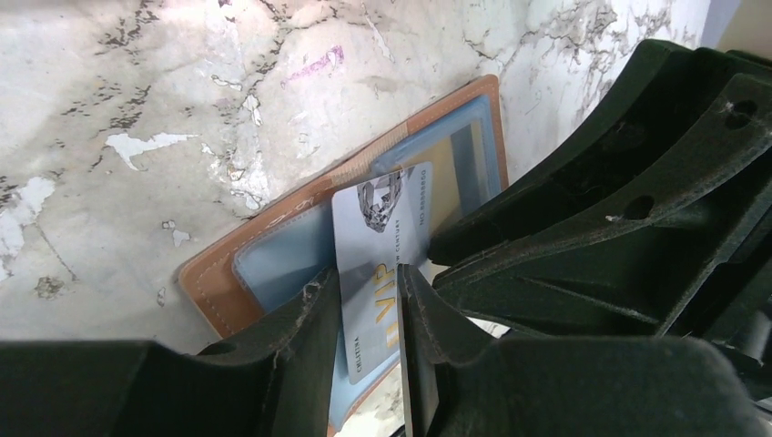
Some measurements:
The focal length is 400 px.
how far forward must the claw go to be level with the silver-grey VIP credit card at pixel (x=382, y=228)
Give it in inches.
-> 0.8 inches
